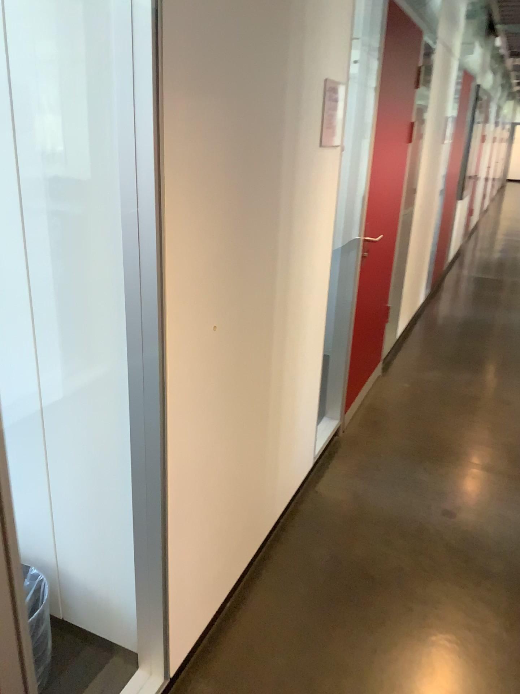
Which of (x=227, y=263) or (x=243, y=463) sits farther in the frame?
(x=243, y=463)

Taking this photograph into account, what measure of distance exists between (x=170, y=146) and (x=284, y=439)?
4.13ft

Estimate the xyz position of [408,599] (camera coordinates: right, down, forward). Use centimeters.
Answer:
(53, 92, 205)

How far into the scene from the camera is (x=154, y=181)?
1.12 meters

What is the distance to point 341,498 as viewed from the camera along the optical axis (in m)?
2.59

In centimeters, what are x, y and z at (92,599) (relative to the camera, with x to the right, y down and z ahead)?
(-50, 78, 173)

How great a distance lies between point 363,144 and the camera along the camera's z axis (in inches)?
103

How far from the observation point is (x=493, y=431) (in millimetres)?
3232

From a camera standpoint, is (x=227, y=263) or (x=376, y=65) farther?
(x=376, y=65)

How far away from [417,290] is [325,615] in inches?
123

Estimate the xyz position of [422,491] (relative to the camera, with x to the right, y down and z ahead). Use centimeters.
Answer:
(76, 70, 266)

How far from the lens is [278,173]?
5.43 feet

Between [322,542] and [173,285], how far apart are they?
147cm

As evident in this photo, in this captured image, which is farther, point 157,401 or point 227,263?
point 227,263

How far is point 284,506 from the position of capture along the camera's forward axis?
245 cm

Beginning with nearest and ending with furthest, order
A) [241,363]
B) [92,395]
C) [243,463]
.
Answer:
[92,395] < [241,363] < [243,463]

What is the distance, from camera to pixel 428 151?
3350 millimetres

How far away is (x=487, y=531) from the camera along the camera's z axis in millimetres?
2410

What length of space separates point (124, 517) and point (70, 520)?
210mm

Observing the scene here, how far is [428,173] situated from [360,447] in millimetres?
1688

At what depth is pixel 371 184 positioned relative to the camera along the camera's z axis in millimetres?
3406

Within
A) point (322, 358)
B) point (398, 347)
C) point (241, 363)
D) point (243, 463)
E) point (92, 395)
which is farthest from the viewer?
point (398, 347)

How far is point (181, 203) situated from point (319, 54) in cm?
95
